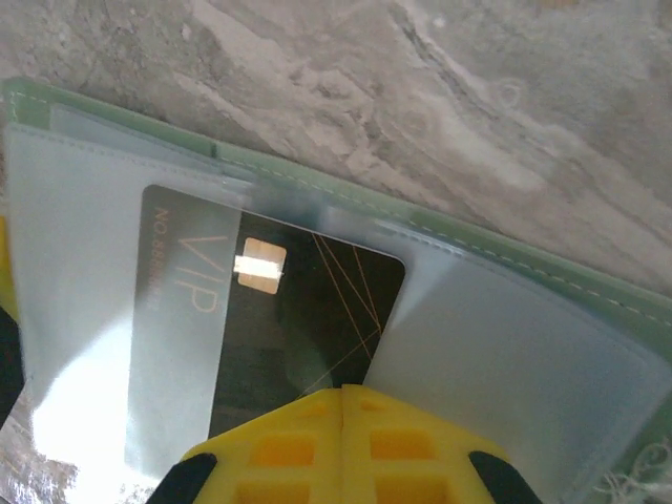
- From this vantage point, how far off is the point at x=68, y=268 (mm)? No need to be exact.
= 107
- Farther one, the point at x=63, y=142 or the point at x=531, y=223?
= point at x=63, y=142
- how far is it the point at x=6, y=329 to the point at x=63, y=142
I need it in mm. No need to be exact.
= 54
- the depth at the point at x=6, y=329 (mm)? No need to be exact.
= 109
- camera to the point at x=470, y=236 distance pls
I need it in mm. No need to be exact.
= 77
